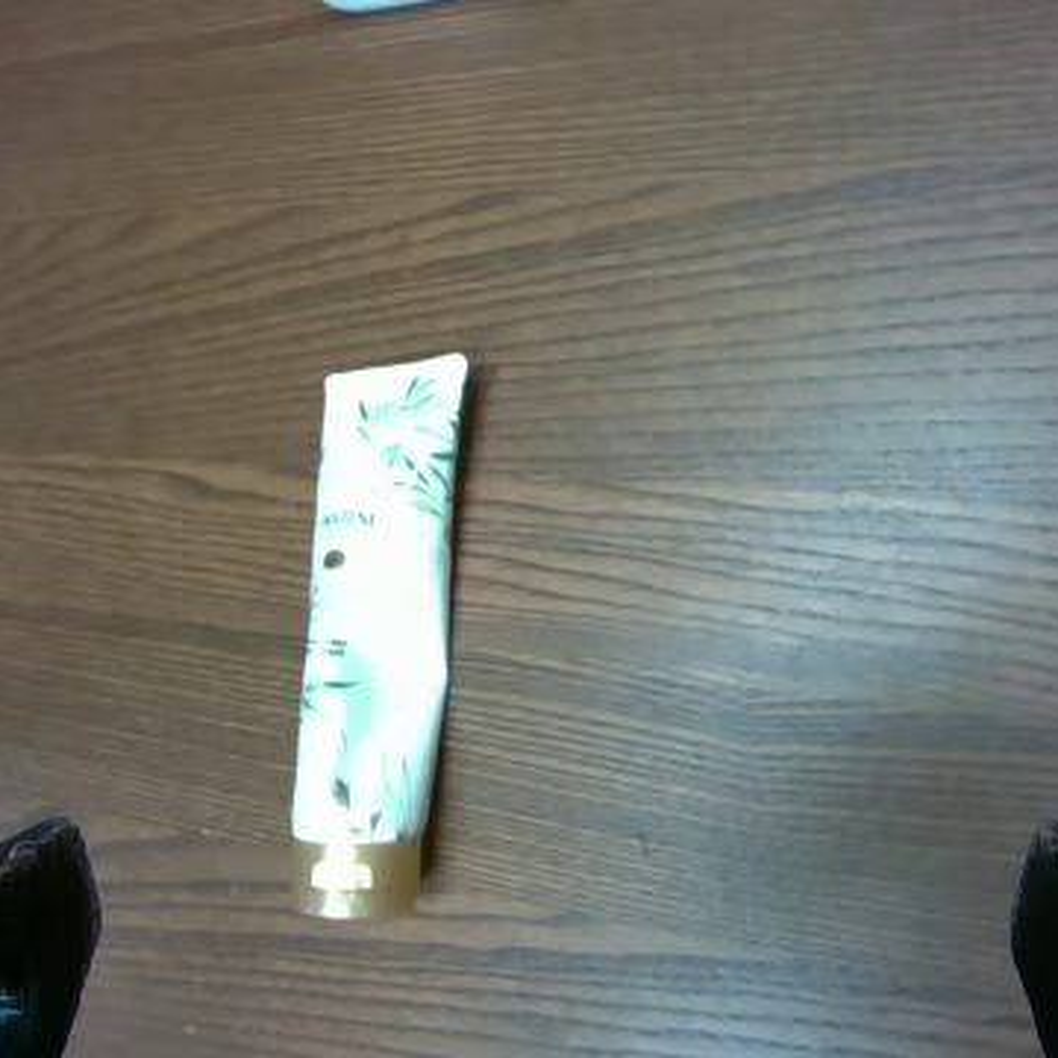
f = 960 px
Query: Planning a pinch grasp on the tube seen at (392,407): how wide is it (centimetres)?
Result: 5.3 cm
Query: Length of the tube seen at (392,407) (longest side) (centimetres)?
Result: 21.1 cm
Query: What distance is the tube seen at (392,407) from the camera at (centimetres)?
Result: 37.9 cm
